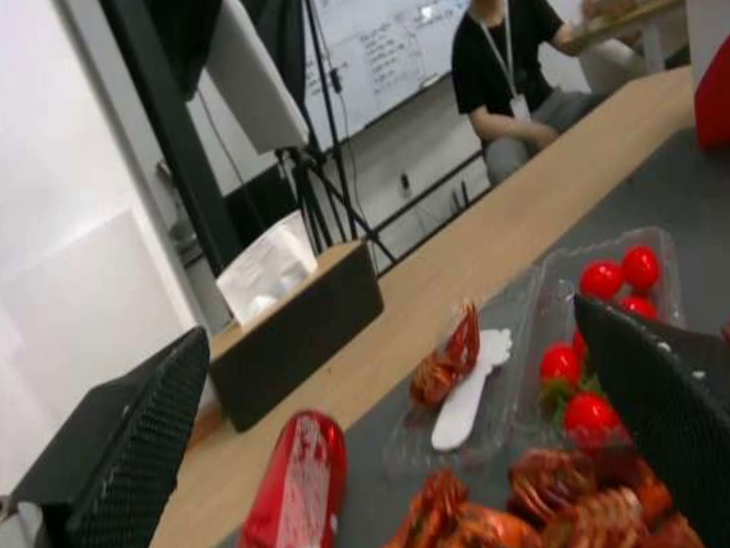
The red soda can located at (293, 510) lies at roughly 30.4cm from the camera.
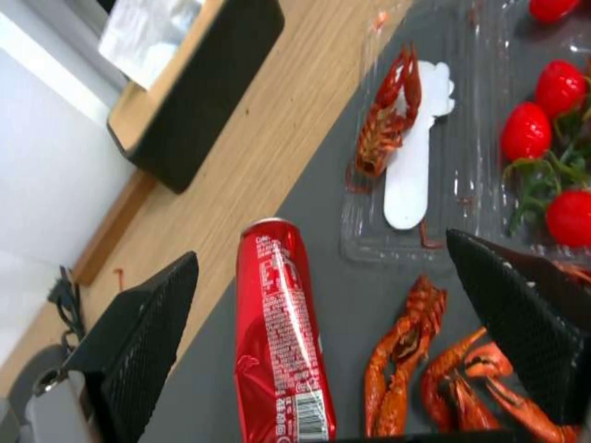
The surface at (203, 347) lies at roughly 30.5cm from the camera.
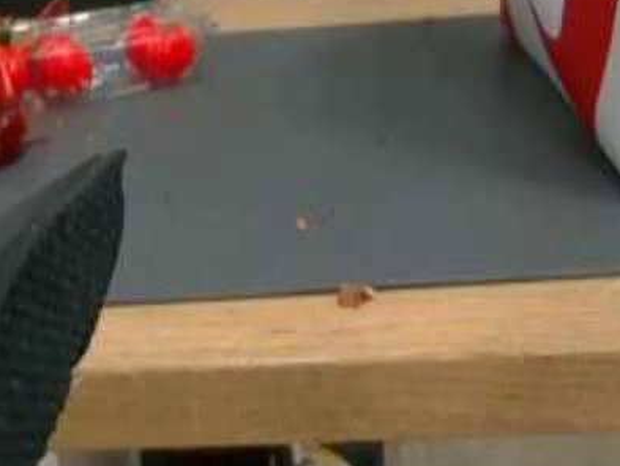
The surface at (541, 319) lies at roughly 23.2cm from the camera.
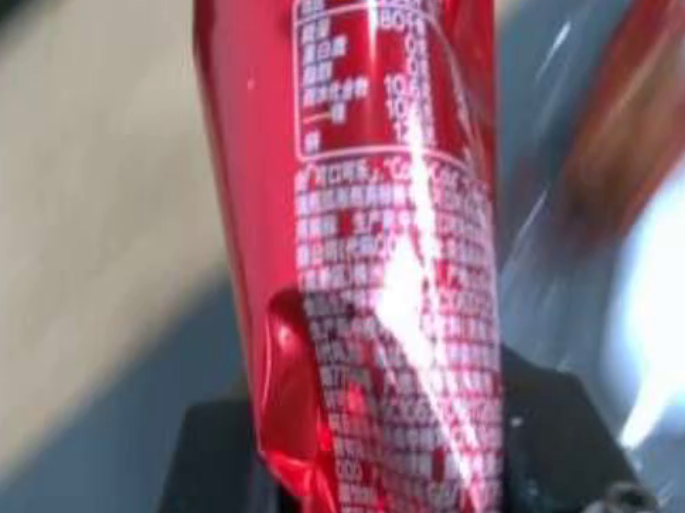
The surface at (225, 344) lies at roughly 23.0cm from the camera.
